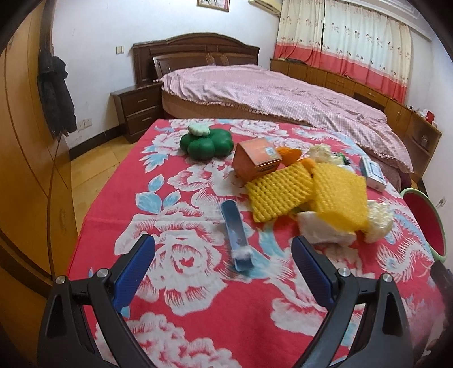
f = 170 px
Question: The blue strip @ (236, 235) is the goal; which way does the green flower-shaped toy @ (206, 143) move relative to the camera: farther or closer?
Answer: closer

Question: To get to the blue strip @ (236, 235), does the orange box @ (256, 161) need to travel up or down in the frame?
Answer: down

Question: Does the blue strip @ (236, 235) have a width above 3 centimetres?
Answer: Nope.

